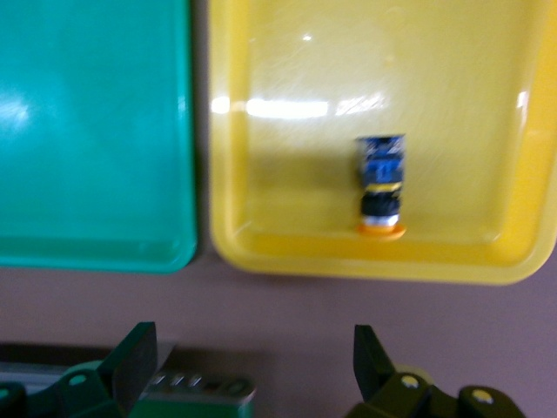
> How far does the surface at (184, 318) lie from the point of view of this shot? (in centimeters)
31.6 centimeters
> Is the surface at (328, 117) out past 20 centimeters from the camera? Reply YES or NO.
YES
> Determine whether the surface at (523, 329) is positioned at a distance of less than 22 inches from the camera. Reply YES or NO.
YES
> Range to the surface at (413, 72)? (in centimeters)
25.9 centimeters
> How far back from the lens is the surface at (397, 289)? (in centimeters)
29.9 centimeters
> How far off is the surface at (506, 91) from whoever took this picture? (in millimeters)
258 millimeters
